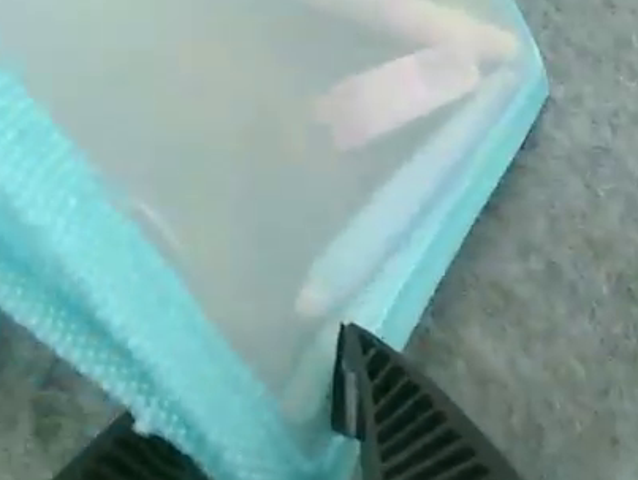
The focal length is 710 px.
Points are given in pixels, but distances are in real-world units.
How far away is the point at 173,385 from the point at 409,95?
137 millimetres

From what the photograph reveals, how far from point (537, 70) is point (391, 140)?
0.244 ft

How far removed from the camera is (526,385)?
0.21 metres

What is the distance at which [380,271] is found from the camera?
7.19 inches

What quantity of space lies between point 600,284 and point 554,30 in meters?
0.10

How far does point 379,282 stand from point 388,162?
0.121ft

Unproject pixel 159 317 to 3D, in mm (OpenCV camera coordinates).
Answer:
(-21, 10, 94)

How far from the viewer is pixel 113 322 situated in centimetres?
9.0

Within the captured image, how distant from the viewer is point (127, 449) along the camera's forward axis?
0.10 metres

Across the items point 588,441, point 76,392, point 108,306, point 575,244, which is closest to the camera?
point 108,306

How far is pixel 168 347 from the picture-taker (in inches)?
3.74

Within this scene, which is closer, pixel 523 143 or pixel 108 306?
pixel 108 306

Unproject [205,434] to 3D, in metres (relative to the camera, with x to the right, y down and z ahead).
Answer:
(-0.016, 0.027, 0.099)

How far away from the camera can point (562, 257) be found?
0.750 feet

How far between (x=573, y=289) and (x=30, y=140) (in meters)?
0.18

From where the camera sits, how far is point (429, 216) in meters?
0.20

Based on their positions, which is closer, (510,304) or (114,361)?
(114,361)

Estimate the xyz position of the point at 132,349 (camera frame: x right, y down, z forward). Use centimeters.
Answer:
(-2.4, 1.4, 9.1)

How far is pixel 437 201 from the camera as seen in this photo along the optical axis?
20.0cm

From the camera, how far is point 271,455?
11.0 cm

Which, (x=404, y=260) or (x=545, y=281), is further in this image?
(x=545, y=281)

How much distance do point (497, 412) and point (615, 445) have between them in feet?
0.13

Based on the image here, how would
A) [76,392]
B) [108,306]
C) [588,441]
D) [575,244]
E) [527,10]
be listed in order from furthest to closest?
[527,10], [575,244], [588,441], [76,392], [108,306]
